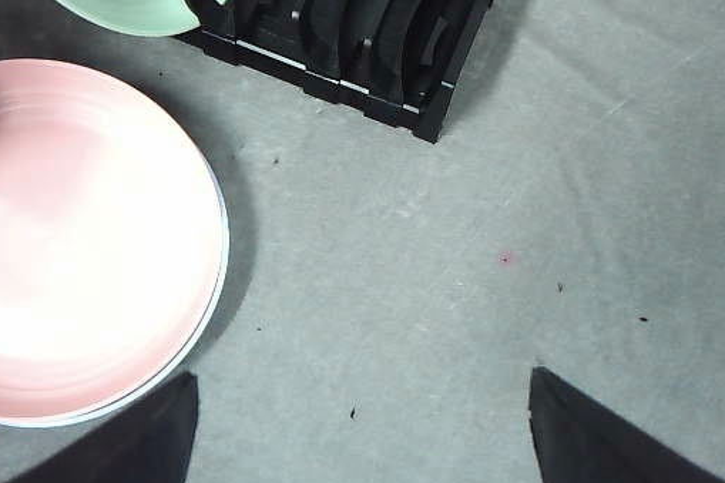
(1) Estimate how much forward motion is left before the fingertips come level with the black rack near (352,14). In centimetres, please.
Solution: 33
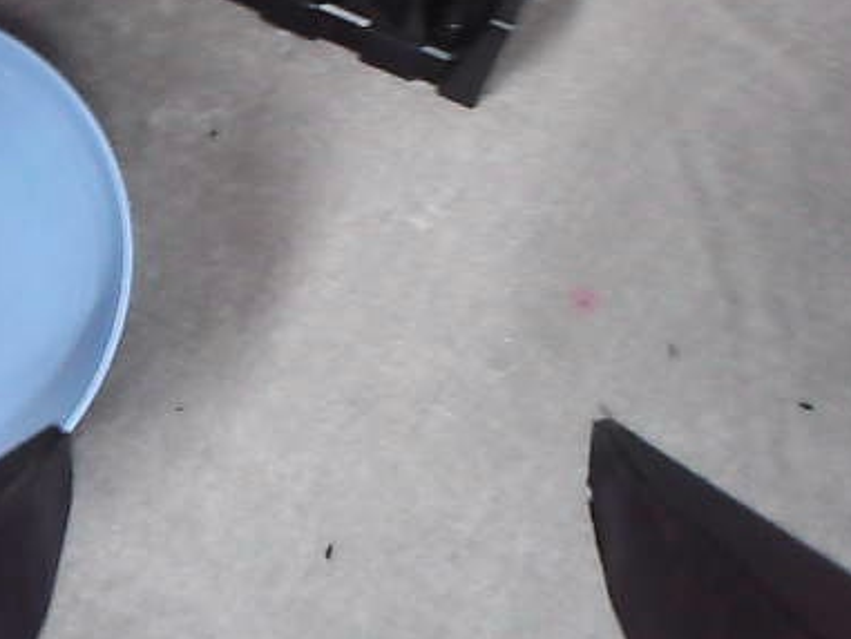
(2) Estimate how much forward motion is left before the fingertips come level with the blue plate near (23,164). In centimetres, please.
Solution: 26
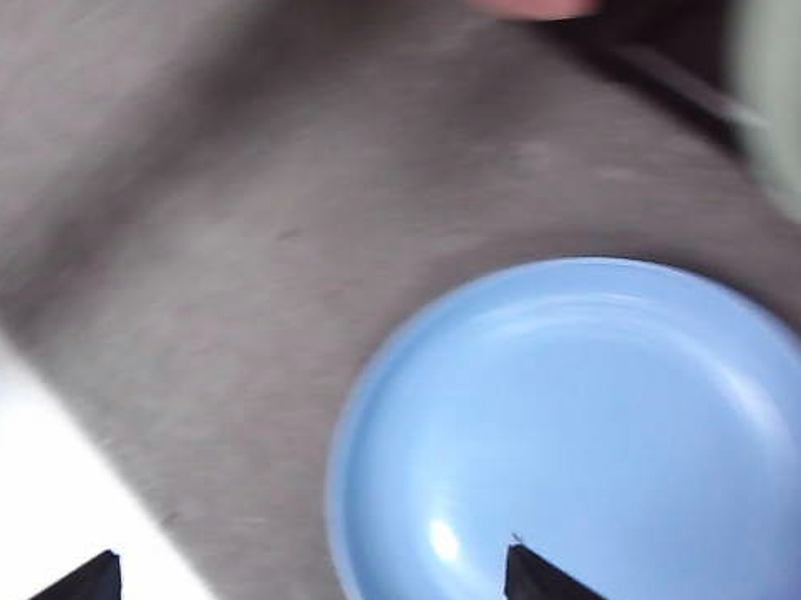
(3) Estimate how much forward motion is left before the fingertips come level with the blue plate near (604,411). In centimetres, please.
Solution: 19
